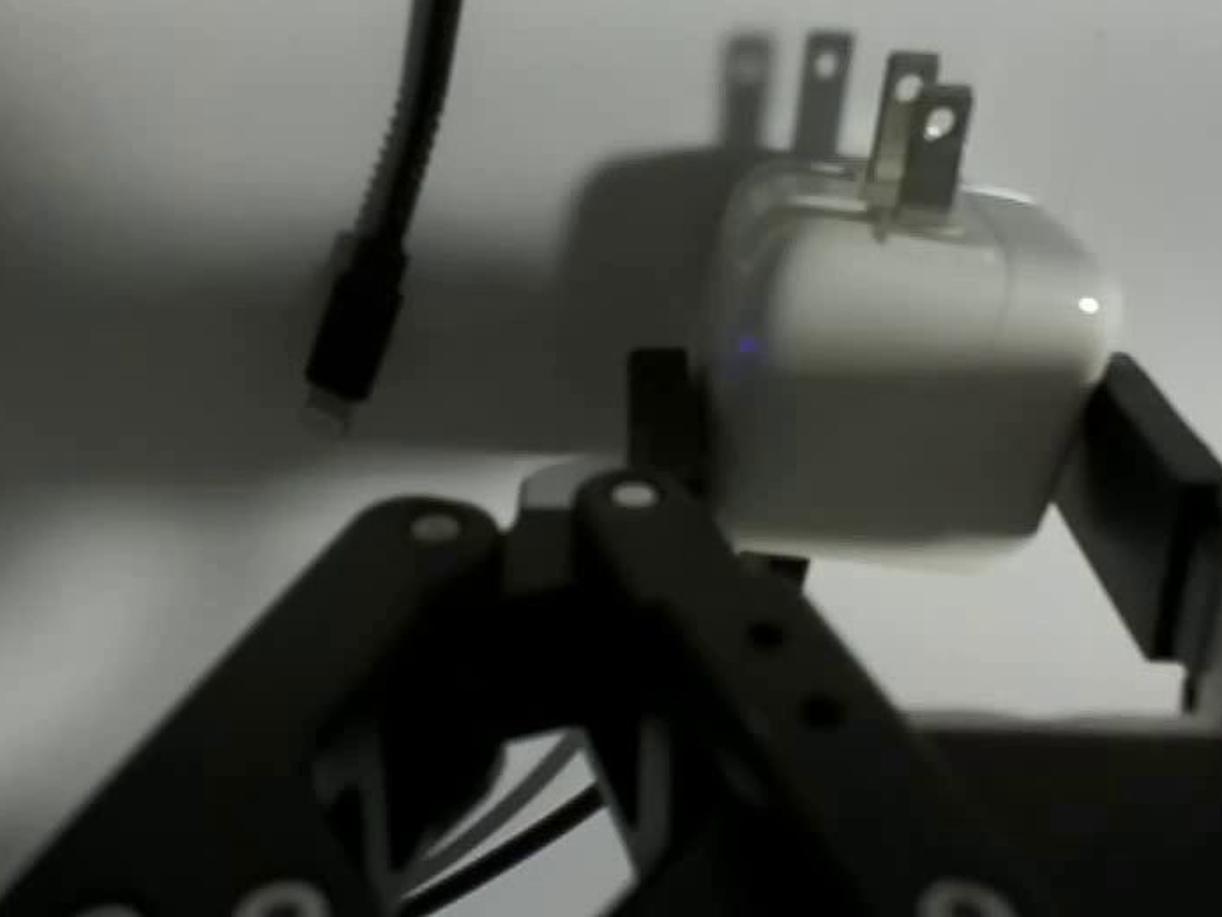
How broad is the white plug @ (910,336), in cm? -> Around 4.6 centimeters
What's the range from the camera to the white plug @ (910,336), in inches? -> Around 5.6 inches
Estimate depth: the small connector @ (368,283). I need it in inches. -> Around 6.2 inches
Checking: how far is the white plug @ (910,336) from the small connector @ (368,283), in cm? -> Around 6.5 centimeters
